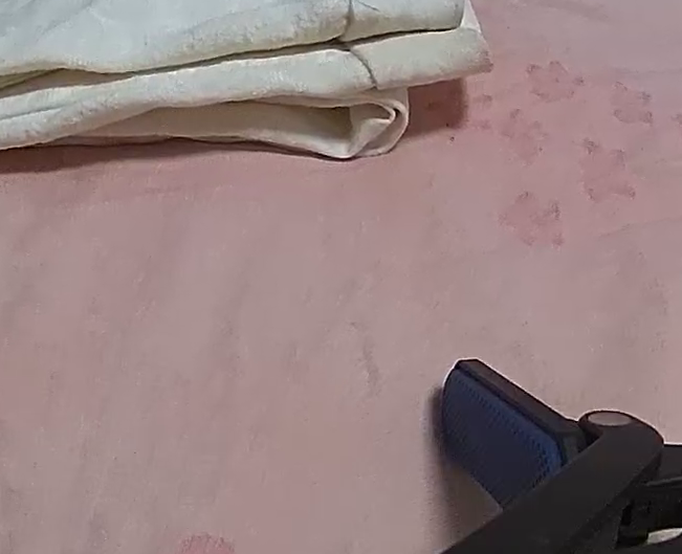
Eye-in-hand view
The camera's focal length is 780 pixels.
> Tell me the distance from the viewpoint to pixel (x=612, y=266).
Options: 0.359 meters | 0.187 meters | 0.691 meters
0.187 meters
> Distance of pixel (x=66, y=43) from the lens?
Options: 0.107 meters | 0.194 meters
0.194 meters
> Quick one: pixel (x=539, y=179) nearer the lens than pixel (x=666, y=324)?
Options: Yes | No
No
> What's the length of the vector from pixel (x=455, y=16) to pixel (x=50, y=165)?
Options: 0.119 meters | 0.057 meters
0.119 meters
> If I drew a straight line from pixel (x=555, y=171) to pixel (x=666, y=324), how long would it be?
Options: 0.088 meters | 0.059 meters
0.059 meters
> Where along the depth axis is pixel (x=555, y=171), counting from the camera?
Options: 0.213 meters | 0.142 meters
0.213 meters
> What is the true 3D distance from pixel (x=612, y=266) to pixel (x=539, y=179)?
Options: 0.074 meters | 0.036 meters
0.036 meters
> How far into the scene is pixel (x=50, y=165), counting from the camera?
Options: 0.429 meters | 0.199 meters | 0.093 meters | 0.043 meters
0.199 meters
